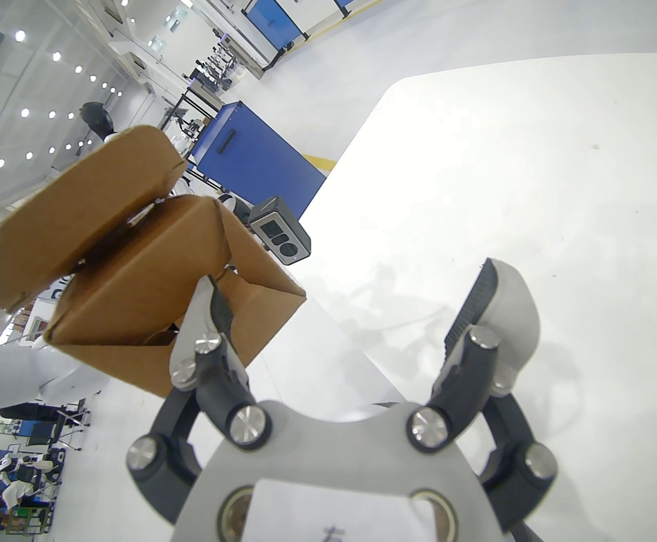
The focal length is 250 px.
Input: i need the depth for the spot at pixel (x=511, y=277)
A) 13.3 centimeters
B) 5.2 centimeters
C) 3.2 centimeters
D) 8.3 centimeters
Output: D) 8.3 centimeters
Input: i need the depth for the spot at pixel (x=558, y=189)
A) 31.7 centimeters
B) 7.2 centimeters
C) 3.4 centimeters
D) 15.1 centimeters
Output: A) 31.7 centimeters
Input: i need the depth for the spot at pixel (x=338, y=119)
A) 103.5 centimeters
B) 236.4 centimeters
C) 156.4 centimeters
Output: B) 236.4 centimeters
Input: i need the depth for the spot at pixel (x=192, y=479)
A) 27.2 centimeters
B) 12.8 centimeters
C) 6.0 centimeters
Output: C) 6.0 centimeters
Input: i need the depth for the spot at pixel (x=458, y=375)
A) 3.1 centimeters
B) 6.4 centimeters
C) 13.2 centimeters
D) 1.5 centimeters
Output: B) 6.4 centimeters
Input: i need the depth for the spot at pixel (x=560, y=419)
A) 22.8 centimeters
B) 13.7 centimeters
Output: A) 22.8 centimeters
